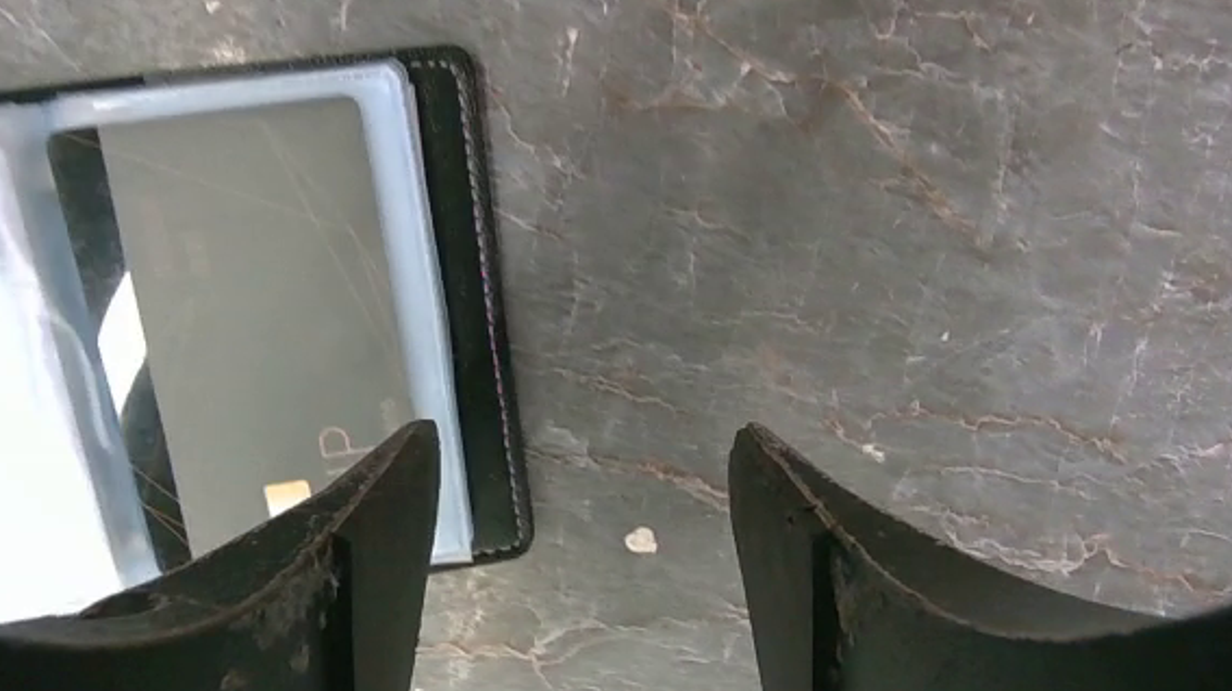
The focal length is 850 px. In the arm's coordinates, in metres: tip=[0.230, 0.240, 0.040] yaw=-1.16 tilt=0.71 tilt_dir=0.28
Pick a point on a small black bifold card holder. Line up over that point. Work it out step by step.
Small black bifold card holder: pixel (290, 211)
Going straight down, the gripper lands at: (566, 403)
Error right in the picture ≈ -0.051 m
Error up in the picture ≈ 0.040 m
Picture right, in the arm's axes = (cos(yaw), sin(yaw)) = (cos(-1.16), sin(-1.16)) = (0.399, -0.917)
Picture up, in the arm's axes = (-sin(yaw), cos(yaw)) = (0.917, 0.399)
Move = error right × picture right + error up × picture up = -0.051 × (0.399, -0.917) + 0.040 × (0.917, 0.399) = (0.016, 0.063) m
Goal = tip + move = (0.230, 0.240) + (0.016, 0.063) = (0.246, 0.303) m
Length of the move = √(0.016² + 0.063²) = 0.065 m
Lined up before the move (within 0.02 m)? 0.065 ≥ 0.02, so no
